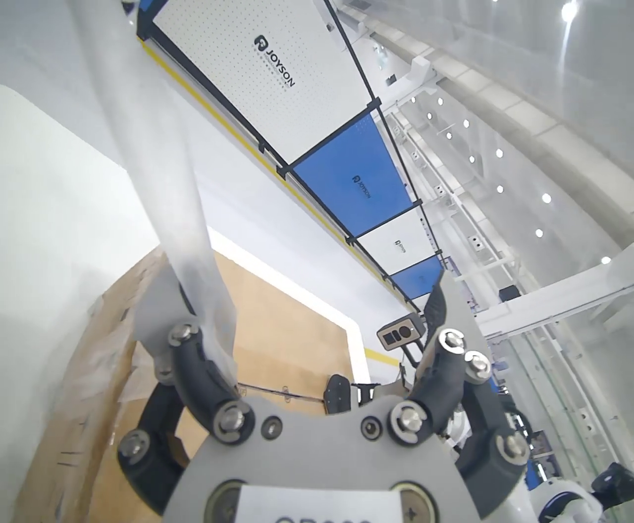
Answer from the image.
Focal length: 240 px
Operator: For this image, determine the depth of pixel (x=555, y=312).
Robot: 4.261 metres
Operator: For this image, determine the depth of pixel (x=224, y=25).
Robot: 1.602 metres
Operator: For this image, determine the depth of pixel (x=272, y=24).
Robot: 1.621 metres
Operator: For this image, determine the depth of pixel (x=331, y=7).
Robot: 1.599 metres
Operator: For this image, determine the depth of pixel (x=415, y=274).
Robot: 4.374 metres
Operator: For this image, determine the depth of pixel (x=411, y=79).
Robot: 6.112 metres
